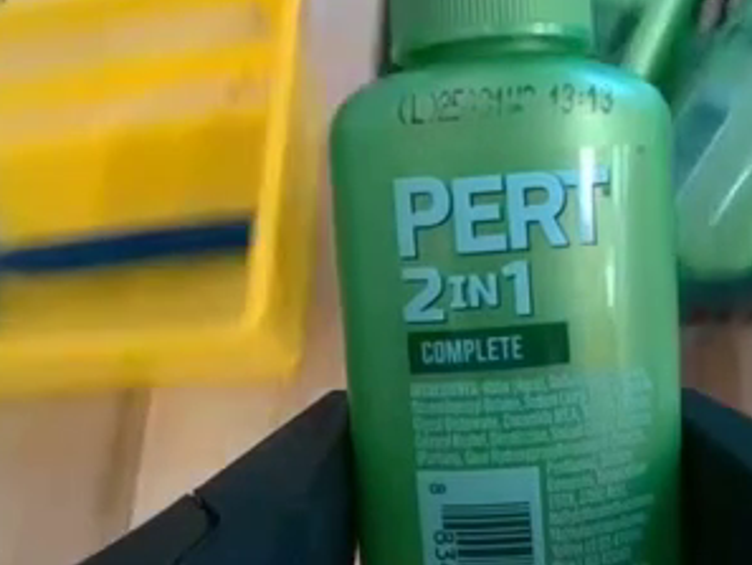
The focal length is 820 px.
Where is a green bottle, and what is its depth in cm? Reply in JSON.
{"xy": [505, 214], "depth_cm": 7.6}
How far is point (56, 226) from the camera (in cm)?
26.4
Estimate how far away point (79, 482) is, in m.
0.227
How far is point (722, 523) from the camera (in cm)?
8.5
